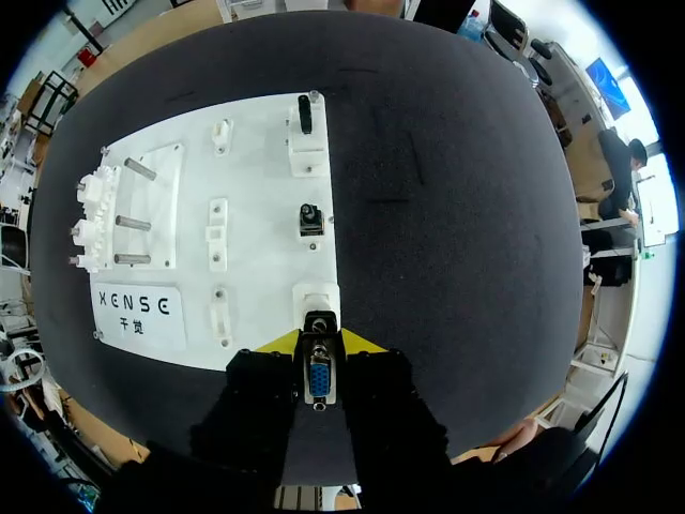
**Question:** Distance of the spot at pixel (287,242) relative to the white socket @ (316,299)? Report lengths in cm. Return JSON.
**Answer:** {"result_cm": 5.5}

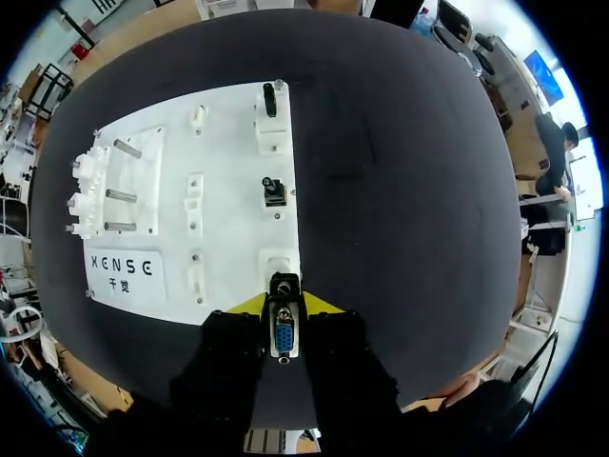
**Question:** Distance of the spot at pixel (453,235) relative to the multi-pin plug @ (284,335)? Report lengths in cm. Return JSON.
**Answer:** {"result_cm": 23.2}

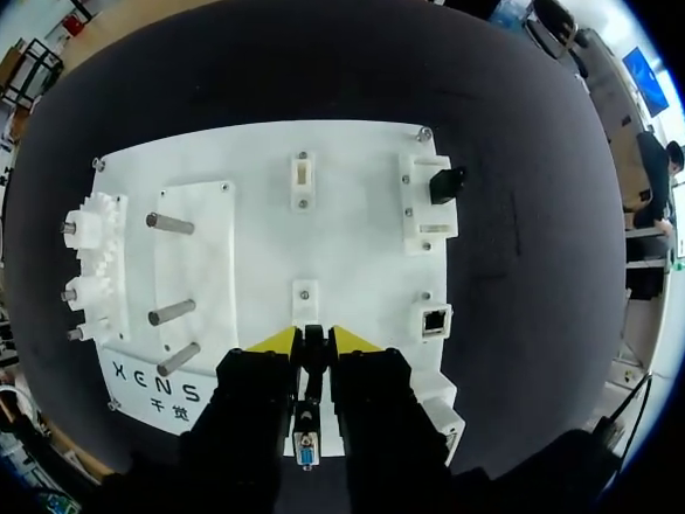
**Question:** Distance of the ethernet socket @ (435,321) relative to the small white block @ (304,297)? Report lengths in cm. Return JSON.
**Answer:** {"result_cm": 8.2}

